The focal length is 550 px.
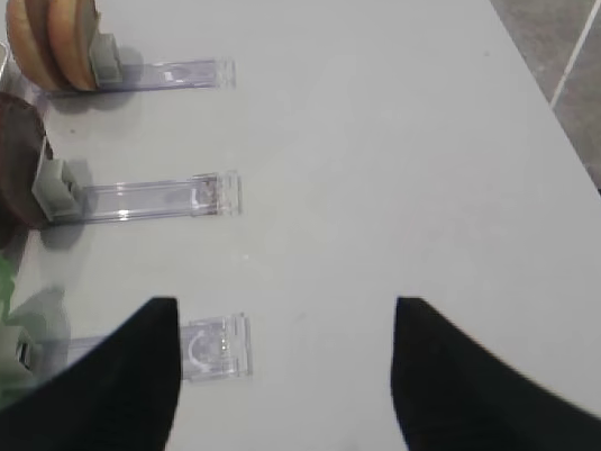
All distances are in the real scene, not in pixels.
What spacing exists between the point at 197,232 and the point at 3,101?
0.15 m

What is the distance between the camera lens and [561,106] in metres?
1.75

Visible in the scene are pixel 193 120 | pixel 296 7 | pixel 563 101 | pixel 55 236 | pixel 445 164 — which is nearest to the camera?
pixel 55 236

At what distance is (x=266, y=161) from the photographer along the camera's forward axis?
1.450ft

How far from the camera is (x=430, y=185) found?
1.401 feet

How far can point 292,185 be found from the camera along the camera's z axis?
0.43 meters

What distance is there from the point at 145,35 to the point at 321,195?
0.879ft

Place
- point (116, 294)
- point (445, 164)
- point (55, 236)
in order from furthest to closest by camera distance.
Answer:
point (445, 164), point (55, 236), point (116, 294)

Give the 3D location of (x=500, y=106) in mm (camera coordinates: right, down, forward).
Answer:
(172, -103, 479)

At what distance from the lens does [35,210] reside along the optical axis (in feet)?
1.22

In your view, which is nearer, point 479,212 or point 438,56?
point 479,212

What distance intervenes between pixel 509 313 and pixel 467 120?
0.591 feet

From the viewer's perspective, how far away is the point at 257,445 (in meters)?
0.31

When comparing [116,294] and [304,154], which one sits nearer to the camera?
[116,294]

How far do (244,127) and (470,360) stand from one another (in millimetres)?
397

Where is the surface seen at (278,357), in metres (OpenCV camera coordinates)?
(-0.014, 0.082, 0.343)

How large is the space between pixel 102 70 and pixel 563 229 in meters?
0.39

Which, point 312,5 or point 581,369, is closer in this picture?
point 581,369

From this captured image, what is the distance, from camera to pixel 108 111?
0.48 meters

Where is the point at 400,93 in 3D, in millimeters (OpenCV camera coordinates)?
(89, -117, 490)

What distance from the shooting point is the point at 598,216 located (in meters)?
0.41

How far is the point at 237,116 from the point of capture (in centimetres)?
47.4

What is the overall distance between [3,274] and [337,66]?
0.33m
